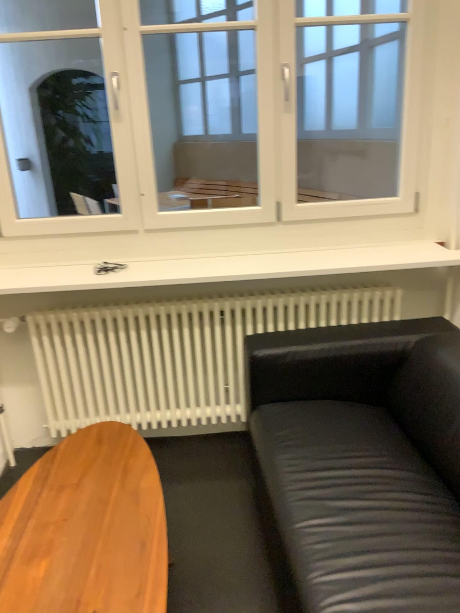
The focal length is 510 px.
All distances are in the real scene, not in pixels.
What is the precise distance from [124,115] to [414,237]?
1384 millimetres

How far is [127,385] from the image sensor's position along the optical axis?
2.29 metres

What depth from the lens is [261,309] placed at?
2213 mm

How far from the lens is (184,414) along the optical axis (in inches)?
91.8

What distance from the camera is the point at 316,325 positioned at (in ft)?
7.25

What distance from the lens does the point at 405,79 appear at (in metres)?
2.31

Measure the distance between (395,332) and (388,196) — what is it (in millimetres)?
1241

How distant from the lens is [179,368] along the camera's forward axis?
2.30 m

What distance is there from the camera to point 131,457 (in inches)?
68.2

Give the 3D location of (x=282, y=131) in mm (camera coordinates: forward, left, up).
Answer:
(2158, -227, 710)

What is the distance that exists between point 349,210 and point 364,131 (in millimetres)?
1427

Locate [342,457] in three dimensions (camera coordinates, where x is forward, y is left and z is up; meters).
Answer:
(1.64, -0.36, -0.51)

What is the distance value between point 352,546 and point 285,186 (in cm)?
146

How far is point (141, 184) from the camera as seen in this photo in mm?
2205

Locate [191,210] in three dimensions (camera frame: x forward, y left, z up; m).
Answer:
(2.29, 0.17, 0.40)

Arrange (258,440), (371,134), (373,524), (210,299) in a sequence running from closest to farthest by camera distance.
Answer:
(373,524) < (258,440) < (210,299) < (371,134)

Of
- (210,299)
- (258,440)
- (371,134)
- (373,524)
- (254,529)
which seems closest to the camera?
(373,524)

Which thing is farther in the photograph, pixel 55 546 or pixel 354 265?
pixel 354 265

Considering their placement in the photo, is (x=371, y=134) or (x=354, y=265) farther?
(x=371, y=134)

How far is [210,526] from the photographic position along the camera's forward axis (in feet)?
6.42

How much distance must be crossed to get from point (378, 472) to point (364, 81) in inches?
108

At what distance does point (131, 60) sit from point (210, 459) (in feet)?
5.78

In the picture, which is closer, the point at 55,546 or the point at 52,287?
the point at 55,546
